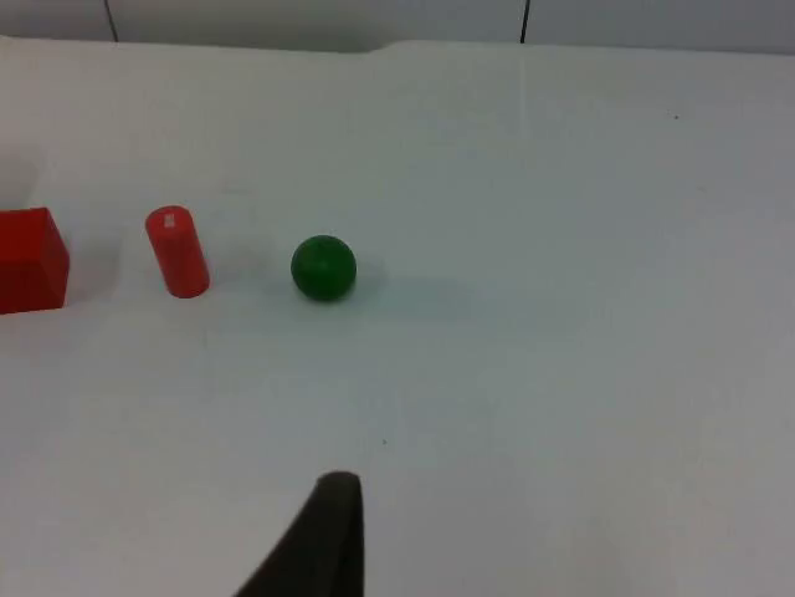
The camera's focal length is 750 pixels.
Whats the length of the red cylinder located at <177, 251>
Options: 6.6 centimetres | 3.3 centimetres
6.6 centimetres
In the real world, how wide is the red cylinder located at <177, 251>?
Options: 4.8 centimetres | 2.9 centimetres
2.9 centimetres
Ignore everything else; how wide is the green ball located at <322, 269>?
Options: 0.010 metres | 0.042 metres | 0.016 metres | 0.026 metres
0.042 metres
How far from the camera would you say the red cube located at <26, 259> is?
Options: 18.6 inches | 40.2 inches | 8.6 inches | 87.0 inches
18.6 inches
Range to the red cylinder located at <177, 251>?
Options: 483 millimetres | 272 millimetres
483 millimetres
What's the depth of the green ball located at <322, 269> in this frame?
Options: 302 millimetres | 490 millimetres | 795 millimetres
490 millimetres
